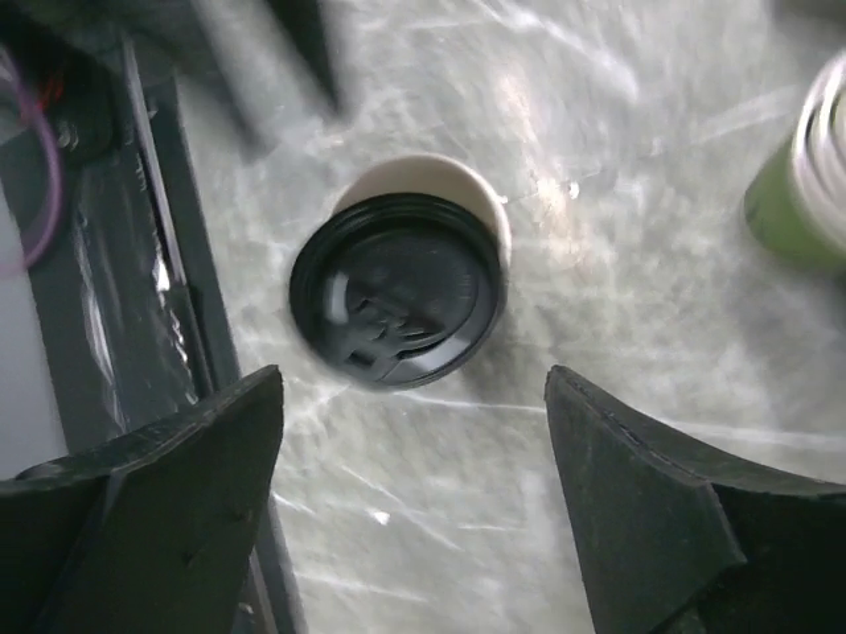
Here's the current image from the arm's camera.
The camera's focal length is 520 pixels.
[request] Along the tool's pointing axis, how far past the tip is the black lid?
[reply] 7.1 cm
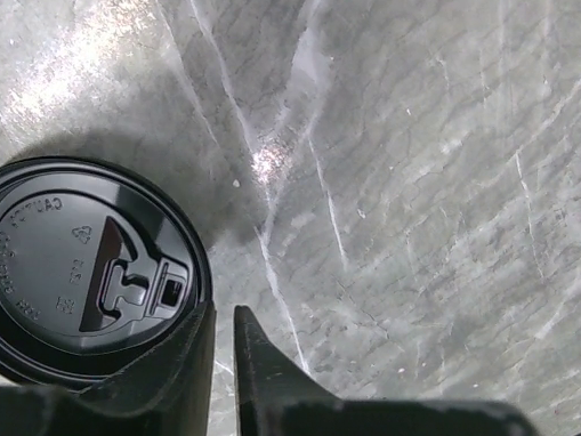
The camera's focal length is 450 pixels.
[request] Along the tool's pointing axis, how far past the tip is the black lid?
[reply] 1.8 cm
